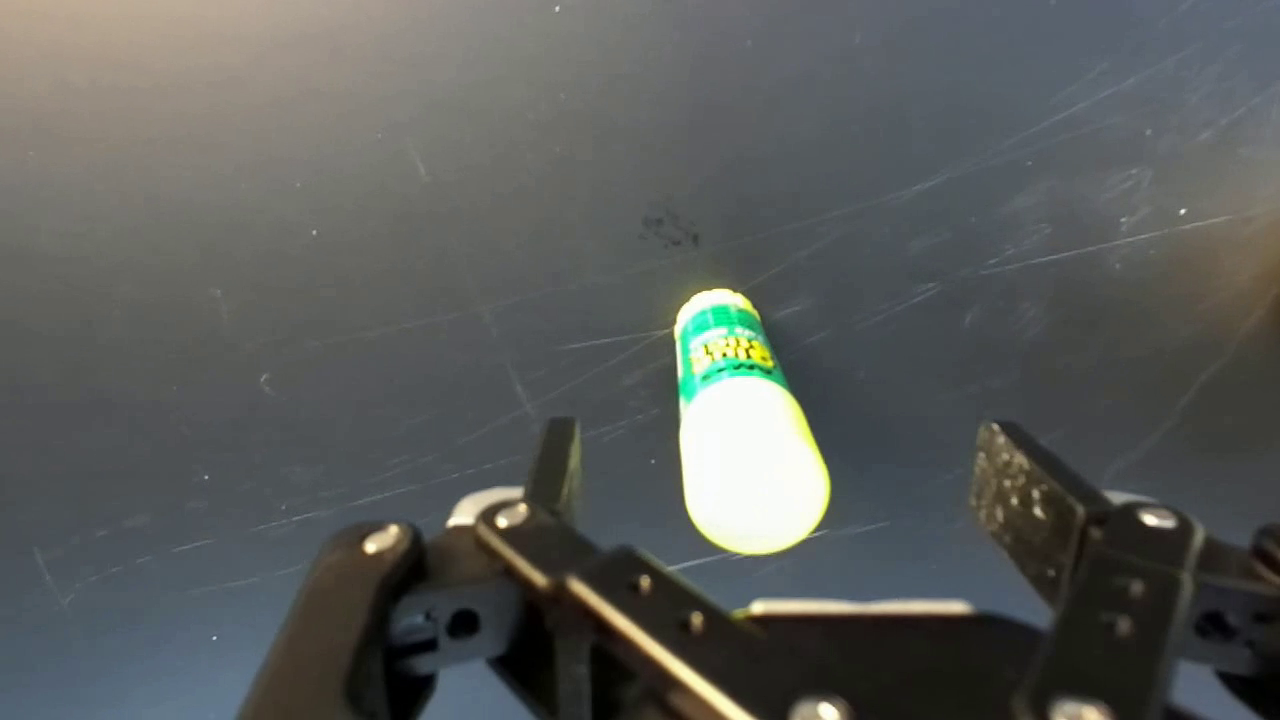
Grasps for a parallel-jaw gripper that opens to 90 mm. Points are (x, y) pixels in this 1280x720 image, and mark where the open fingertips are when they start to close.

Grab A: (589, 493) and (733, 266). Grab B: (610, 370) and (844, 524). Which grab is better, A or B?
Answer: B

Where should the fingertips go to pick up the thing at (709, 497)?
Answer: [[637, 458], [852, 412]]

